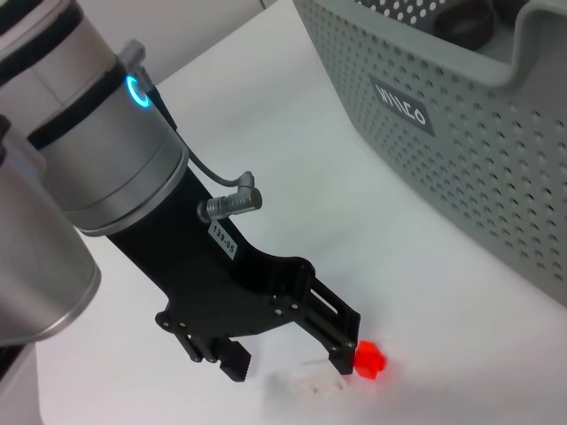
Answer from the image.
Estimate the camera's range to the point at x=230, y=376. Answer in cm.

The point at x=230, y=376 sits about 31.4 cm away.

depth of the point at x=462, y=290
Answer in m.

That's 0.314 m.

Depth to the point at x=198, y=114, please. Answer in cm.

Estimated at 59.1 cm.

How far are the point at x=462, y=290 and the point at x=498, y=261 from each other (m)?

About 0.027 m apart.

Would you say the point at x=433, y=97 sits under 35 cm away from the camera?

yes

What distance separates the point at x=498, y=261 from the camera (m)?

Estimated at 0.315 m.

